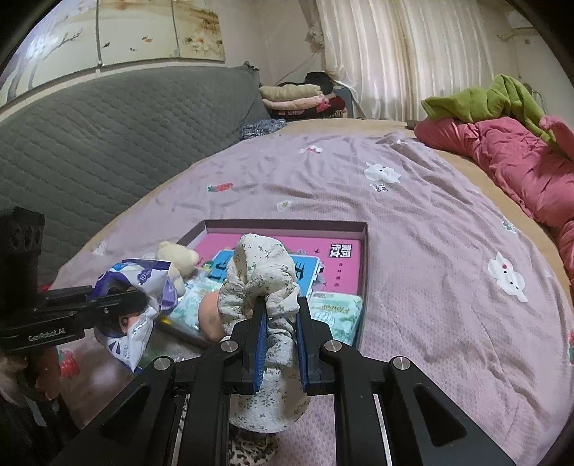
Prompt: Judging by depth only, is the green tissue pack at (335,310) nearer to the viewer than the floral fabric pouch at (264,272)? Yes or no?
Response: no

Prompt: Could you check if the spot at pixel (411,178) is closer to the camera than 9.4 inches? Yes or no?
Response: no

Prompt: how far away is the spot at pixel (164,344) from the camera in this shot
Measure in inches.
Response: 8.5 inches

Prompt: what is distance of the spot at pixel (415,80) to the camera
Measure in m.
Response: 1.617 meters

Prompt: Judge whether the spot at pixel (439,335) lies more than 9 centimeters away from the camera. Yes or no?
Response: yes

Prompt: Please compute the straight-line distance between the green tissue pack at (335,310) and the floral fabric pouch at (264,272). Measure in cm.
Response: 11.1 centimeters

